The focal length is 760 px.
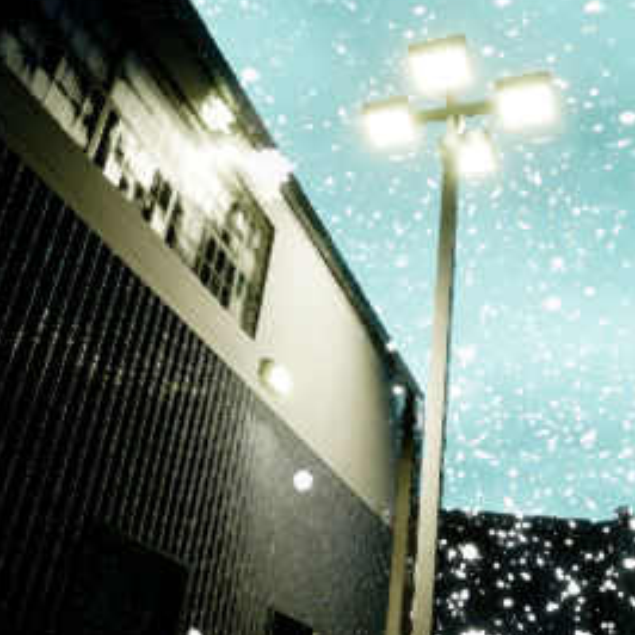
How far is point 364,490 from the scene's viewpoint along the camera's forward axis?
459 inches

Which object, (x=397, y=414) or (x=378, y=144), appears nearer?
(x=378, y=144)

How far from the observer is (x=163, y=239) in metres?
6.98

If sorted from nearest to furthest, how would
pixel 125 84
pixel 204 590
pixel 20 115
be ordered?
pixel 20 115 → pixel 125 84 → pixel 204 590

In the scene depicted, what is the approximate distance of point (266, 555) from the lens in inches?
331

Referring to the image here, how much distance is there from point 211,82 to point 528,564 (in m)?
46.1

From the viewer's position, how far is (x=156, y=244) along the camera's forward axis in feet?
21.6

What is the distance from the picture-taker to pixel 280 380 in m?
8.51

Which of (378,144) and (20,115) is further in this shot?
(378,144)

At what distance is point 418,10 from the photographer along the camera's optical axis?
11851 millimetres

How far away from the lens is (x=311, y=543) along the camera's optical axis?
9649mm

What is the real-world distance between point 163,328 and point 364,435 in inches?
227

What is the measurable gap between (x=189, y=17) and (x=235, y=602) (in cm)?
574

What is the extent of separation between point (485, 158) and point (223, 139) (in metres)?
4.75

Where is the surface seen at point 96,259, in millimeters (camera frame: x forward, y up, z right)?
(5779, 462, -1744)

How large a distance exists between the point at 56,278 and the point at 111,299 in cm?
67

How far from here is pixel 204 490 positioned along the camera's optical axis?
23.7 ft

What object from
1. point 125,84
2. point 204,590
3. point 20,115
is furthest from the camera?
point 204,590

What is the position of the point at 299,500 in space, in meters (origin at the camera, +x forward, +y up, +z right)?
(9.36, -2.19, -0.27)

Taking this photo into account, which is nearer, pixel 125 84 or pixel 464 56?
pixel 125 84

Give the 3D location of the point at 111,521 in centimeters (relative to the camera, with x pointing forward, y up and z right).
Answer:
(583, -158, -163)

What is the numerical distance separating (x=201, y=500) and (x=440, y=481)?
255cm

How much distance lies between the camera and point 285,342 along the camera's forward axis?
917cm
